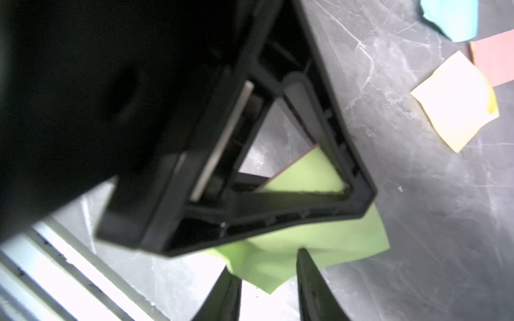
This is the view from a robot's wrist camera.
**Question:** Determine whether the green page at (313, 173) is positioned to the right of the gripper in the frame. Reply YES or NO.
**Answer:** YES.

